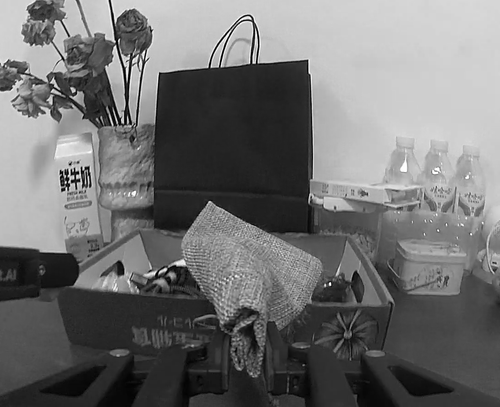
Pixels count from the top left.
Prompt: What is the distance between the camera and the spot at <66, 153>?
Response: 53.7 cm

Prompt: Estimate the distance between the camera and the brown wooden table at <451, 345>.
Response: 30.6 cm

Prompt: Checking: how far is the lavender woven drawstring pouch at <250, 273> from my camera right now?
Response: 13.6 cm

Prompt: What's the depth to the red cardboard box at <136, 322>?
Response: 29.1 cm

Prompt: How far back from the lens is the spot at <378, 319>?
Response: 26.6 cm

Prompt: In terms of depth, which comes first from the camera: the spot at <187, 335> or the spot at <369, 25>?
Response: the spot at <187, 335>

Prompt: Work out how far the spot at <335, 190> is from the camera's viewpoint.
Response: 48.1 cm

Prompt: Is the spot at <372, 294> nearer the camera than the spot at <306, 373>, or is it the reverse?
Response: the spot at <306, 373>

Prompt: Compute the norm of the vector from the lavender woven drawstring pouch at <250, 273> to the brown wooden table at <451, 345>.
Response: 30.7 cm

